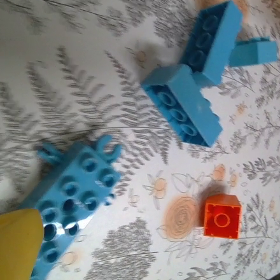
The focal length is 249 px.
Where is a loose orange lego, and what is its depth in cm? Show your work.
Location: (221, 216)
Edge pixels: (220, 237), (224, 194)
Apparent span = √((224 - 220)² + (237 - 194)²) = 43 px
Real span ≈ 3.8 cm
Distance = focal length · real span / apparent span = 249 · 3.8 / 43 = 22.0 cm
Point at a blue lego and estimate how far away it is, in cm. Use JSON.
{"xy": [74, 197], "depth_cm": 13.6}
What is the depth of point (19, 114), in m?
0.134
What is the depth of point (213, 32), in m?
0.185
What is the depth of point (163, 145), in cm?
19.8
